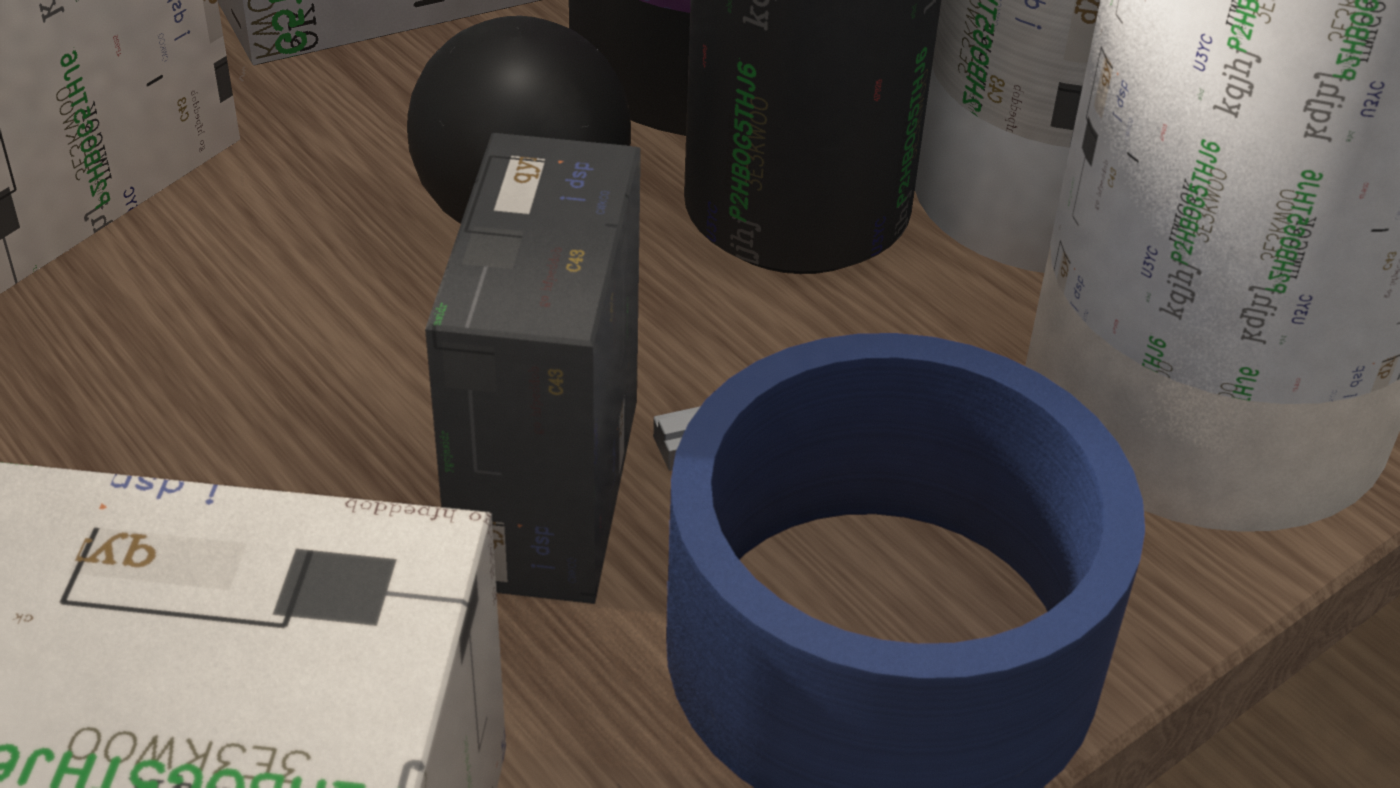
the ball seen at (508, 97) z-depth: 45.0 centimetres
true distance pixel (1164, 102) to the ball seen at (508, 97): 16.1 centimetres
lens-to-pixel (915, 62) distance: 44.7 centimetres
pixel (1046, 369) farther than pixel (1315, 55) by: 9.7 centimetres
the box seen at (540, 357) distance to camera: 35.4 centimetres
measured depth of pixel (306, 635): 30.5 centimetres
